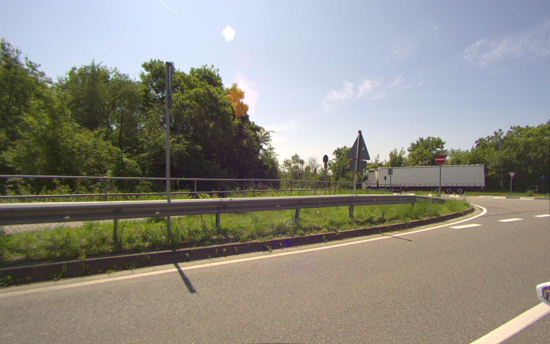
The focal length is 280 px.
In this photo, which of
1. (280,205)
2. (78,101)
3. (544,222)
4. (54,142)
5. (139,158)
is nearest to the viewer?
(280,205)

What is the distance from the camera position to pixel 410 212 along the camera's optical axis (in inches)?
368

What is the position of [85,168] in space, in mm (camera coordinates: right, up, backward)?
(-11040, 302, -16231)

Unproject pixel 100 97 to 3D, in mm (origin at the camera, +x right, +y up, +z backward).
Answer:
(-13880, 5770, -22234)

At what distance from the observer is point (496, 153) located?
4466cm

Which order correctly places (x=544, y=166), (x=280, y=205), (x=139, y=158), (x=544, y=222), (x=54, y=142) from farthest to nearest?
(x=544, y=166), (x=139, y=158), (x=54, y=142), (x=544, y=222), (x=280, y=205)

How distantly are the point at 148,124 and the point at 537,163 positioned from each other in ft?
175

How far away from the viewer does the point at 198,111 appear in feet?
67.5

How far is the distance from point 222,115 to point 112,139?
8.10 m

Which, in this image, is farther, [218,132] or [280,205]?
[218,132]

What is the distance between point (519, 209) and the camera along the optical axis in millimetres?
12549

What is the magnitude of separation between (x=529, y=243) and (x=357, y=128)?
4650 millimetres

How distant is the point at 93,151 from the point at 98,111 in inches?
306

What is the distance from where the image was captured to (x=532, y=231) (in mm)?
7776

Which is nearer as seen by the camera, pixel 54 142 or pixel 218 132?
pixel 54 142

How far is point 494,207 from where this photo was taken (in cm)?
1371

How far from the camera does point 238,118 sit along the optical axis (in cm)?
2539

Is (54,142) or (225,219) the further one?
(54,142)

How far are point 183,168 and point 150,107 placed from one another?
19.4 ft

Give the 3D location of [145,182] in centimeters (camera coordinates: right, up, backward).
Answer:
(-776, -46, -1663)

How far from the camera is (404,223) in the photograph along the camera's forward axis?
843cm

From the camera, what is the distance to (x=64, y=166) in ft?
47.8

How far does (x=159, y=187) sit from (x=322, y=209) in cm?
1210
